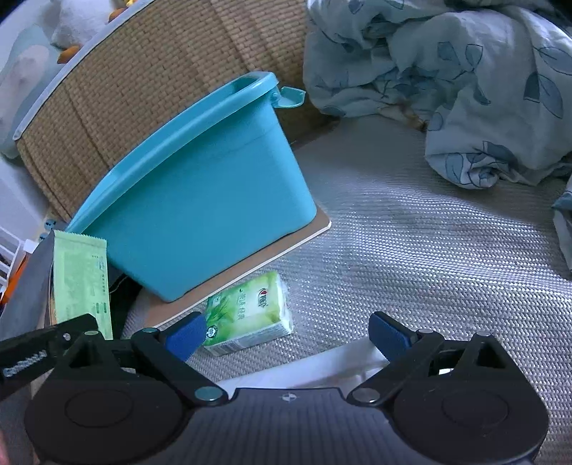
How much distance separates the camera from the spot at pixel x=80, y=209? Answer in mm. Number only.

232

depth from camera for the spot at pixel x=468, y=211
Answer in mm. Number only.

187

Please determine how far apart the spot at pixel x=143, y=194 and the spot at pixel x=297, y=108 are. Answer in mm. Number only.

350

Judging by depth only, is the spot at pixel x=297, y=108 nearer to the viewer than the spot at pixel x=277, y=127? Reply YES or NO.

NO

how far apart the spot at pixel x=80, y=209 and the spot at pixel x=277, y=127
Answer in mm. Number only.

234

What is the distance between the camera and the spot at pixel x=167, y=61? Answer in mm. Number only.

353

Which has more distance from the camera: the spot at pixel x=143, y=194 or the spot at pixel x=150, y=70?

spot at pixel x=150, y=70

